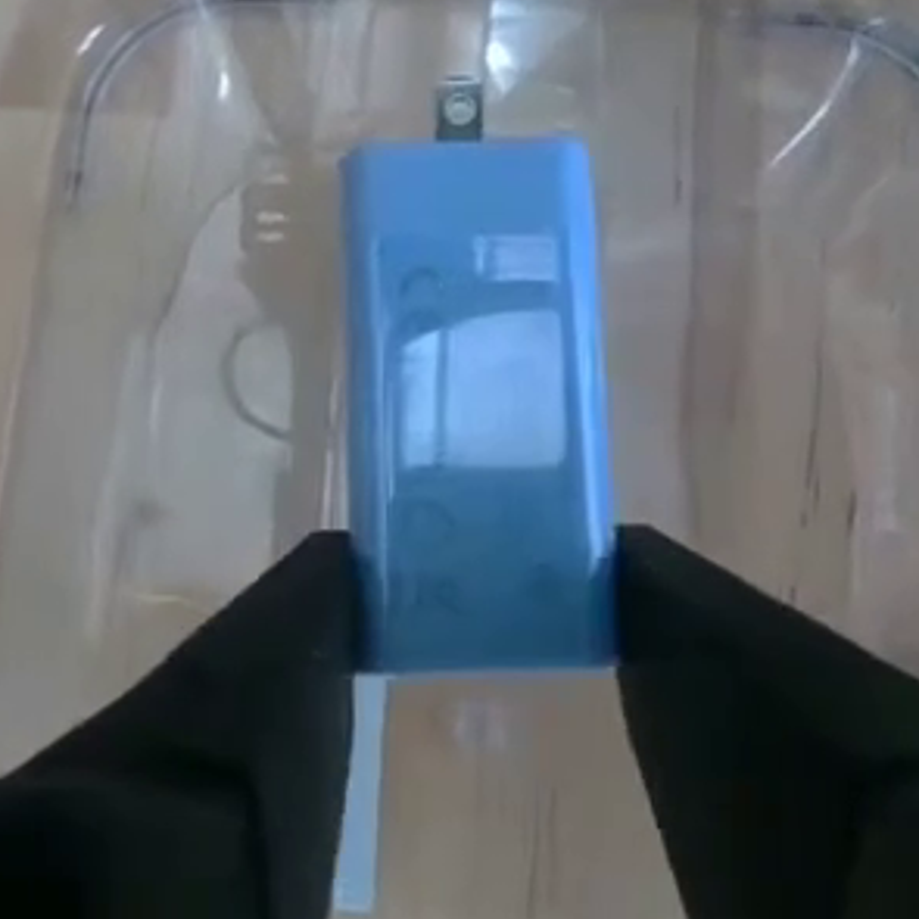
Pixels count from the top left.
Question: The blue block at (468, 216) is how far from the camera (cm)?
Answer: roughly 10.4 cm

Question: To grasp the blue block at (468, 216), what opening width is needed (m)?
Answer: roughly 0.026 m

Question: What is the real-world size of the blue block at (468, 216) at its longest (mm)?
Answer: roughly 53 mm

